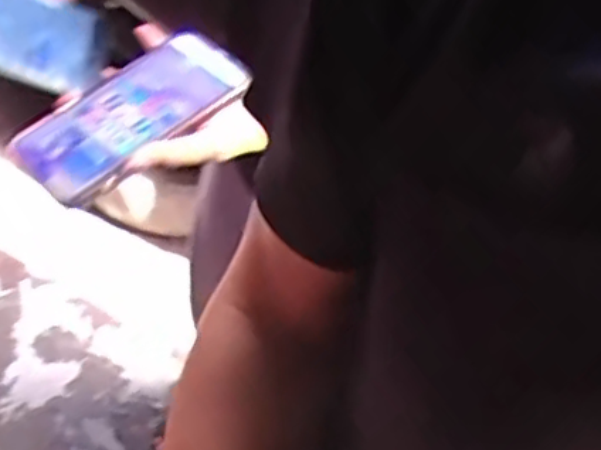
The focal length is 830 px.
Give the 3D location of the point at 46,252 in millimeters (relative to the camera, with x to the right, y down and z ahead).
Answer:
(-520, 56, 1676)

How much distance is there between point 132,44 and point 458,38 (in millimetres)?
468

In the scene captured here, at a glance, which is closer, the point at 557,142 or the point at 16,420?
the point at 557,142

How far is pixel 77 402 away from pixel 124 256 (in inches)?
12.09

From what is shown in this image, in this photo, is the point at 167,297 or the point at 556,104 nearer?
the point at 556,104

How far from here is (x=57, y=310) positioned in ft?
5.313

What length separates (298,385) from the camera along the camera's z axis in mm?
385

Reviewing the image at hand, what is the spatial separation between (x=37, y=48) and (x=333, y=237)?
37.3cm

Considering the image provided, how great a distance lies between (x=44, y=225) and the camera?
5.572ft

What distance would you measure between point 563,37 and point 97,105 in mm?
416

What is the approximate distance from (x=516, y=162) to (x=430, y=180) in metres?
0.031

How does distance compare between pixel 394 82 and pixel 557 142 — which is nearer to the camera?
pixel 557 142

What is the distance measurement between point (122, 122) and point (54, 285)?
115.6cm

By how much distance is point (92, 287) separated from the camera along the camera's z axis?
1.647 metres

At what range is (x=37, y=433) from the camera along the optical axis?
4.778 feet

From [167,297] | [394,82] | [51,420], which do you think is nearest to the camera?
[394,82]

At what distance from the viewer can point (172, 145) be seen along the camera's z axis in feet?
1.795

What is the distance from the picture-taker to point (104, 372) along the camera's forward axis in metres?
1.554

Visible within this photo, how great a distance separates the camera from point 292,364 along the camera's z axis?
38.5cm

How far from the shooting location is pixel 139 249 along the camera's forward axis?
166.6cm

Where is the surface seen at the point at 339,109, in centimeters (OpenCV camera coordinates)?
(1.3, -3.9, 28.3)

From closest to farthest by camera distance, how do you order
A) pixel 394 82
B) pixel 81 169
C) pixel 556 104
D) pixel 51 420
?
pixel 556 104
pixel 394 82
pixel 81 169
pixel 51 420

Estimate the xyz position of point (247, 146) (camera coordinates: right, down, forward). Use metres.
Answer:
(-0.036, -0.054, 0.566)
